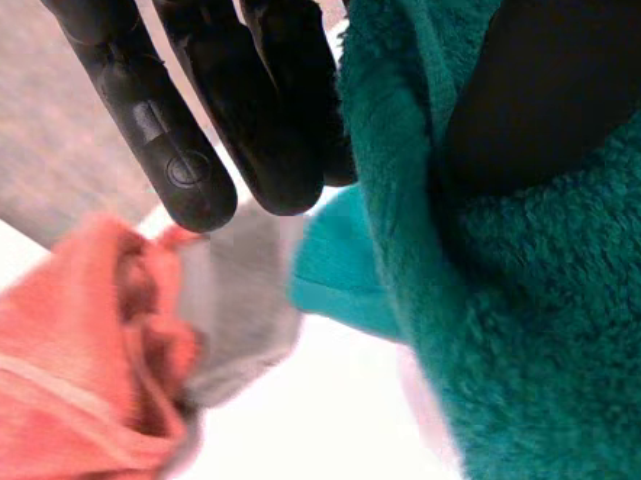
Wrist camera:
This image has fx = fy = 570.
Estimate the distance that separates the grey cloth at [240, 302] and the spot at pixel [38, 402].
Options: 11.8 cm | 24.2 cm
11.8 cm
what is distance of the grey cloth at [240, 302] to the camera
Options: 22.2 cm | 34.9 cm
34.9 cm
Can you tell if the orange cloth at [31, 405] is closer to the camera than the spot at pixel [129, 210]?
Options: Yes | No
Yes
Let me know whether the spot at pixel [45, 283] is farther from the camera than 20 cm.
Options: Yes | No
Yes
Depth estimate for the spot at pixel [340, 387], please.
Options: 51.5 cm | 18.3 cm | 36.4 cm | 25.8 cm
25.8 cm
